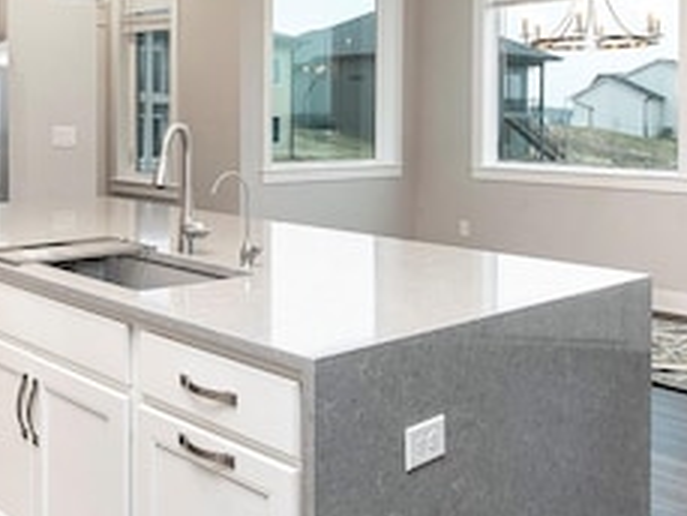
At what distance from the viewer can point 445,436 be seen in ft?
6.32

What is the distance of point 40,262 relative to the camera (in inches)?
99.7

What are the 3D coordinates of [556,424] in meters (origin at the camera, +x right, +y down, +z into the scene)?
(0.45, 0.35, 2.25)

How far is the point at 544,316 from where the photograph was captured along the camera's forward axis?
2.17 metres

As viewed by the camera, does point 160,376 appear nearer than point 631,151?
Yes

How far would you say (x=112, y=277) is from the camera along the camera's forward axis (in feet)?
9.25

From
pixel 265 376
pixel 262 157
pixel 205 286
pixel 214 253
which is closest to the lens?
pixel 265 376

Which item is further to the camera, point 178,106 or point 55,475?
point 178,106

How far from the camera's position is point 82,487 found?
2.18 metres

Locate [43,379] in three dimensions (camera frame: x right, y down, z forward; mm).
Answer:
(-750, 303, 2265)

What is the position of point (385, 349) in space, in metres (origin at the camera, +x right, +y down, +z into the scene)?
(0.06, 0.16, 1.75)

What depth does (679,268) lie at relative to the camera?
250 inches

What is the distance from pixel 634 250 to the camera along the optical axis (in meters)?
6.52

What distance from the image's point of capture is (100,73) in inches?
269

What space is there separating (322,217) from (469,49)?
1685 millimetres

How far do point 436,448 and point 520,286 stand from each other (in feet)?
1.81

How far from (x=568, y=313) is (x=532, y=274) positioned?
0.75 feet

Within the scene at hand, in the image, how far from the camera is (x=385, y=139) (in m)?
7.32

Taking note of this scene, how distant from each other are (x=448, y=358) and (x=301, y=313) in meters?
0.29

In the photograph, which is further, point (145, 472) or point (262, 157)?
point (262, 157)

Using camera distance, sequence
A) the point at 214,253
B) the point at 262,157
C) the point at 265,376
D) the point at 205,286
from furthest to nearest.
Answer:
1. the point at 262,157
2. the point at 214,253
3. the point at 205,286
4. the point at 265,376

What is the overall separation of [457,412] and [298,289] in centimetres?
44

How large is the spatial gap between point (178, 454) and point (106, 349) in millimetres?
305
